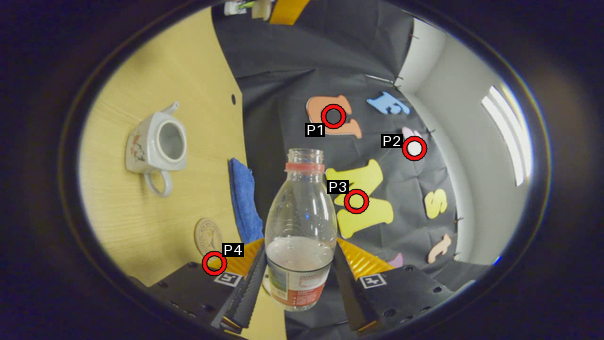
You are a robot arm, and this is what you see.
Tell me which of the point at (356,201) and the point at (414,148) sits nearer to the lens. Checking the point at (356,201) against the point at (414,148), the one with less depth is the point at (356,201).
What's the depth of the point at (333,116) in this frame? The distance between the lens and the point at (333,116) is 79.4 cm.
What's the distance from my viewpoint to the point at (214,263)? The point at (214,263) is at a depth of 7.6 cm.
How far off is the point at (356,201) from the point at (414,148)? The real-world distance between the point at (414,148) and the point at (356,201) is approximately 61.4 cm.
